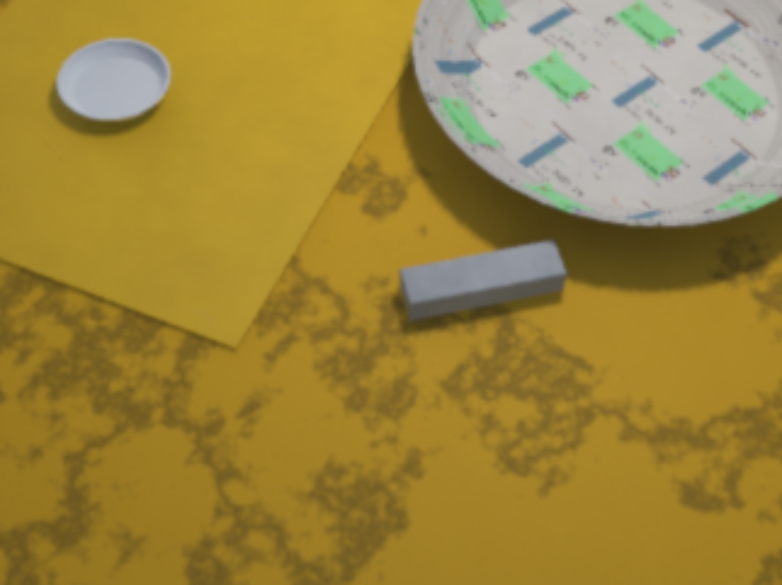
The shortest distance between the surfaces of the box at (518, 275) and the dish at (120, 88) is 20 cm.
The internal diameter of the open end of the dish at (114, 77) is 6 cm.
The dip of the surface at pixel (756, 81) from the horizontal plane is 0°.
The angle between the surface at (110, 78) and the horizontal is 0°.
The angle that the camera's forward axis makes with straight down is 34°.
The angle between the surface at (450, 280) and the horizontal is 1°.
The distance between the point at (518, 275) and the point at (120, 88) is 29 cm.
